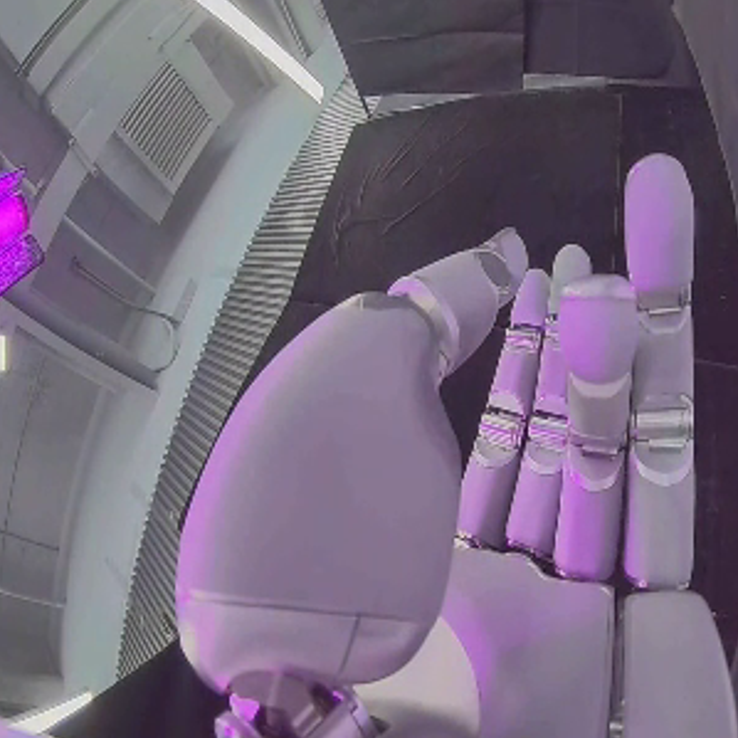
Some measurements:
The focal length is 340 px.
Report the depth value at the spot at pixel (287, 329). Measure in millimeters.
I'd say 1199mm.
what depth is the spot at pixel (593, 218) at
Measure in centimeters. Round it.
About 70cm from the camera.
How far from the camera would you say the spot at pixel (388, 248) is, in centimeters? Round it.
Looks like 106cm.
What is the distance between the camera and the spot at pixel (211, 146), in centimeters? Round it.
Somewhere near 196cm.
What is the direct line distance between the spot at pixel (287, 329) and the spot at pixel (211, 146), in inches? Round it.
It comes to 59in.
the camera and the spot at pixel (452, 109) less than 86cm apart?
No
